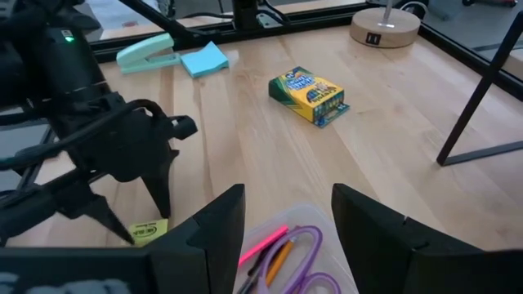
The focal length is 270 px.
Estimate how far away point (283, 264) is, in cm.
25.7
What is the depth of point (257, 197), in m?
0.313
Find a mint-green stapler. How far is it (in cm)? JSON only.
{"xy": [135, 61], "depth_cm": 51.8}
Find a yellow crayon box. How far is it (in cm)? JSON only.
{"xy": [302, 90], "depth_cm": 40.6}
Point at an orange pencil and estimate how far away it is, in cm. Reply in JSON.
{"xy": [276, 265], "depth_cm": 25.1}
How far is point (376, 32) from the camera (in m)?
0.527
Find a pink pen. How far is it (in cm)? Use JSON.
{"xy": [271, 239], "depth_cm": 26.3}
